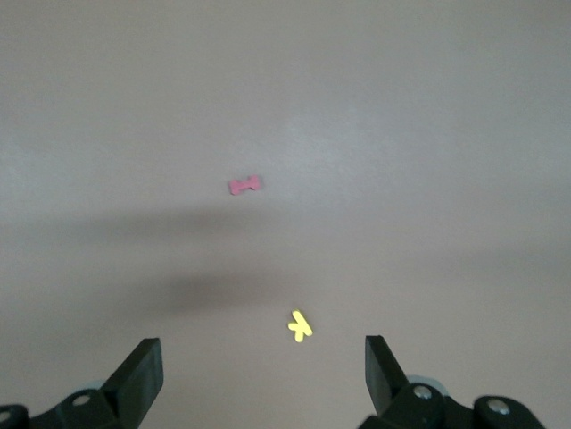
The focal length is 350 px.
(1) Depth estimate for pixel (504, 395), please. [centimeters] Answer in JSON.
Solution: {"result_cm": 43.6}
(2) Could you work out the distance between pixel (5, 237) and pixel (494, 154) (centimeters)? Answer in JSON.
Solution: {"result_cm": 56.8}
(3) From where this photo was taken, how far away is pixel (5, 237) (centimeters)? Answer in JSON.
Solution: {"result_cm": 37.9}
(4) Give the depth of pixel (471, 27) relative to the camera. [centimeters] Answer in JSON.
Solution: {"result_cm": 39.2}
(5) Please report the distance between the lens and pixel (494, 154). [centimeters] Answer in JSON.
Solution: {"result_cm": 40.8}
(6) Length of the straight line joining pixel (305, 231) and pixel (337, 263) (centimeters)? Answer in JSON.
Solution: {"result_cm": 5.4}
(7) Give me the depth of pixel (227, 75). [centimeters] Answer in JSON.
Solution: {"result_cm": 38.0}
